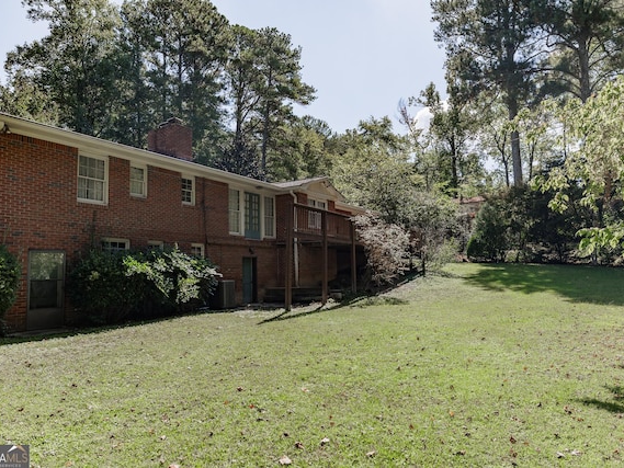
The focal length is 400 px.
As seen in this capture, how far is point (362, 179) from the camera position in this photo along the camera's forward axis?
72.3 feet

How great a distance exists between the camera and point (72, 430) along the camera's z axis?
12.0ft

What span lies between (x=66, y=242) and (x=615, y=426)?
1076 centimetres

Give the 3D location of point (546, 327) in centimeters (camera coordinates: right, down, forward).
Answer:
(530, 211, 895)

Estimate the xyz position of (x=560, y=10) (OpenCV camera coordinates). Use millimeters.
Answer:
(13106, -11779, 20852)

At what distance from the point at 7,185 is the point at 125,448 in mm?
7908

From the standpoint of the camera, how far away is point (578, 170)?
7568mm

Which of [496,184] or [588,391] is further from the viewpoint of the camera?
[496,184]

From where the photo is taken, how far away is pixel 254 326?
30.6ft

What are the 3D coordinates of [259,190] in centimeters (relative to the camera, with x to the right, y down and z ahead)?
(-212, -177, 1590)

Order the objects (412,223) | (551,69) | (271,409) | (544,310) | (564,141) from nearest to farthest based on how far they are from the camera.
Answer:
(271,409) < (564,141) < (544,310) < (412,223) < (551,69)

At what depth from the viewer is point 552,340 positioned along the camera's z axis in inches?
302

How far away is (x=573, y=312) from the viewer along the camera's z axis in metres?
10.8

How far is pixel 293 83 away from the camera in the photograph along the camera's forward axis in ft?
107

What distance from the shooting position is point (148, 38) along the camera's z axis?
2915cm

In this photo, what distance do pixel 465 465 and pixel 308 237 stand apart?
10714 mm

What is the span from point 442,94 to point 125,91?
25.5m

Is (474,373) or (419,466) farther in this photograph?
(474,373)

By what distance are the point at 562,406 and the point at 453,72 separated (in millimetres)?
26192

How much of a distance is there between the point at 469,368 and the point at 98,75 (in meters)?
28.2

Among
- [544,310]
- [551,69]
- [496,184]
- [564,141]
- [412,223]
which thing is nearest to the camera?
[564,141]

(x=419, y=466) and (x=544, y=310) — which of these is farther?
(x=544, y=310)

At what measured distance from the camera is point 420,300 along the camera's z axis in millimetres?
13719
